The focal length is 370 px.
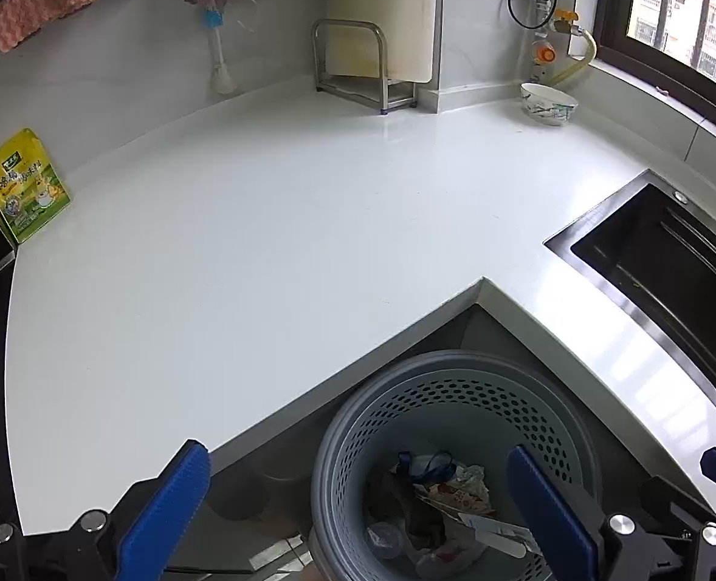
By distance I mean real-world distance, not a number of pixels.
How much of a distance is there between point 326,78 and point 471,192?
18.66 inches

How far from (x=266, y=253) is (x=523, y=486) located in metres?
0.319

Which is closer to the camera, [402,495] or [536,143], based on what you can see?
[402,495]

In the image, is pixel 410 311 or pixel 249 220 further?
pixel 249 220

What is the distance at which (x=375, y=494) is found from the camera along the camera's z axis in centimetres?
41.2

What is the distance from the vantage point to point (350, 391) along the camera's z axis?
1.096 feet

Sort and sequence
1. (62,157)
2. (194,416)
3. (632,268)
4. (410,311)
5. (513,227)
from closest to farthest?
(194,416)
(410,311)
(513,227)
(62,157)
(632,268)

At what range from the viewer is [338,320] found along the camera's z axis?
302mm

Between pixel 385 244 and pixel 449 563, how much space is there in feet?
1.306

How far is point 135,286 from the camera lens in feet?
1.128

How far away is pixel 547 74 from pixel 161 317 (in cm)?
82.2

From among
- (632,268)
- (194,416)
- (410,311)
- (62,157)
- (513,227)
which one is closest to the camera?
(194,416)

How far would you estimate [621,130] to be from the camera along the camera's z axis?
577mm

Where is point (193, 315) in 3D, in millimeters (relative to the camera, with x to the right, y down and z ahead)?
(-148, 20, 312)

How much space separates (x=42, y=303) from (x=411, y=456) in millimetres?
553

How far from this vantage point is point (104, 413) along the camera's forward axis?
0.809 ft

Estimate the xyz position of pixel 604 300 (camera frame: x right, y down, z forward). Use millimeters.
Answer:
(242, 2, 309)

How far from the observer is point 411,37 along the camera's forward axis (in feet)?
1.551

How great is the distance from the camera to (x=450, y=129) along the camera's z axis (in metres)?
0.556

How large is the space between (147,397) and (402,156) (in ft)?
1.385

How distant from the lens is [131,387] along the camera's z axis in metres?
0.263

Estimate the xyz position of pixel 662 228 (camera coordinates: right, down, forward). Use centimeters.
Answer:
(54.7, -13.5, 50.3)
